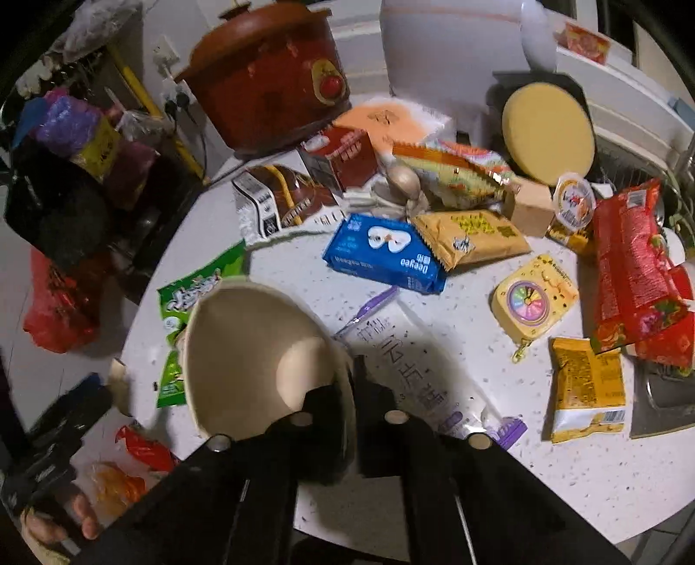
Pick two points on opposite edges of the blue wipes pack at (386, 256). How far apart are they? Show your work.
Actual size ≈ 4.7 cm
Endpoints: (380, 282), (396, 220)
Size in the image = √((396 − 380)² + (282 − 220)²) = 64 px
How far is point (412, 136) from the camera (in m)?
0.21
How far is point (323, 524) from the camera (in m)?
0.13
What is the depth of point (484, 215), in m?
0.17
